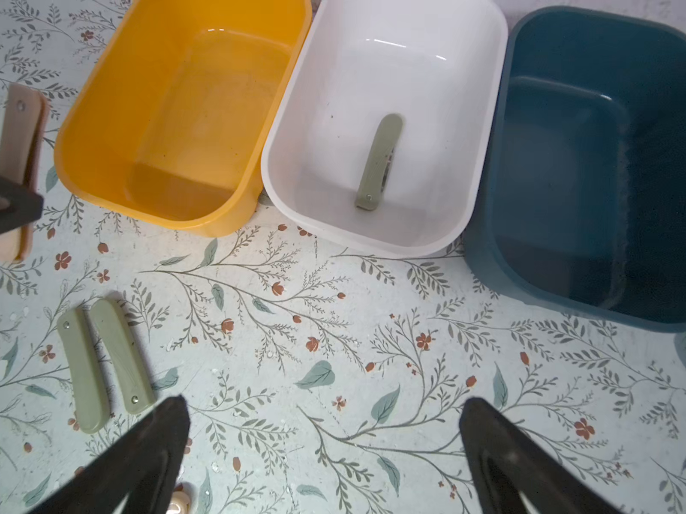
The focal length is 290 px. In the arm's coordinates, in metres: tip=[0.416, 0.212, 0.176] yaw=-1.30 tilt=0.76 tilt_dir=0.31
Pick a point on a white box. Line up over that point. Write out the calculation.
White box: pixel (282, 147)
Where the gripper would land: (333, 373)
Offset right in the image ≈ -0.043 m
Offset up in the image ≈ 0.173 m
Image right, in the arm's axes = (cos(yaw), sin(yaw)) = (cos(-1.30), sin(-1.30)) = (0.267, -0.964)
Image up, in the arm's axes = (-sin(yaw), cos(yaw)) = (0.964, 0.267)
Move = offset right * image right + offset up * image up = -0.043 * (0.267, -0.964) + 0.173 * (0.964, 0.267) = (0.155, 0.088) m
Target = tip + move = (0.416, 0.212) + (0.155, 0.088) = (0.571, 0.300) m
Length of the move = sqrt(0.155^2 + 0.088^2) = 0.178 m
Lined up before the move (within 0.02 m)? 0.178 >= 0.02, so no
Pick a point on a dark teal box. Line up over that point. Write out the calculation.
Dark teal box: pixel (491, 177)
Where the gripper would land: (333, 373)
Offset right in the image ≈ 0.118 m
Offset up in the image ≈ 0.134 m
Image right, in the arm's axes = (cos(yaw), sin(yaw)) = (cos(-1.30), sin(-1.30)) = (0.267, -0.964)
Image up, in the arm's axes = (-sin(yaw), cos(yaw)) = (0.964, 0.267)
Move = offset right * image right + offset up * image up = 0.118 * (0.267, -0.964) + 0.134 * (0.964, 0.267) = (0.161, -0.078) m
Target = tip + move = (0.416, 0.212) + (0.161, -0.078) = (0.577, 0.134) m
Length of the move = sqrt(0.161^2 + (-0.078)^2) = 0.179 m
Lined up before the move (within 0.02 m)? 0.179 >= 0.02, so no
